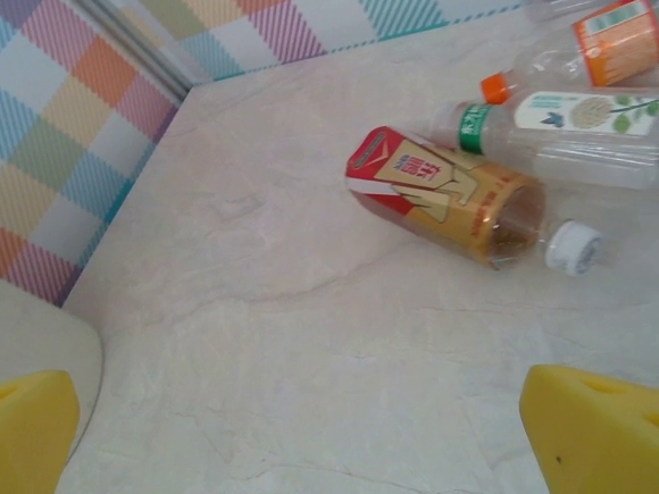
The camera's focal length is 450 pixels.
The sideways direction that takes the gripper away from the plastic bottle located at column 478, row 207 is left.
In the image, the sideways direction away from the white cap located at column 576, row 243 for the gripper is left.
